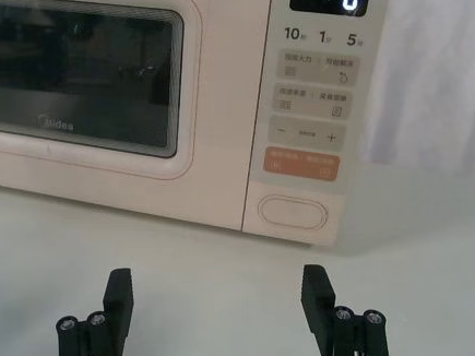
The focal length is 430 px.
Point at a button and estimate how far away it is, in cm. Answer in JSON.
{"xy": [298, 213], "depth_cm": 36.3}
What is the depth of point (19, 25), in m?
0.36
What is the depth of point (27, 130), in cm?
39.9
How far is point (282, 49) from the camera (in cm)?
31.7
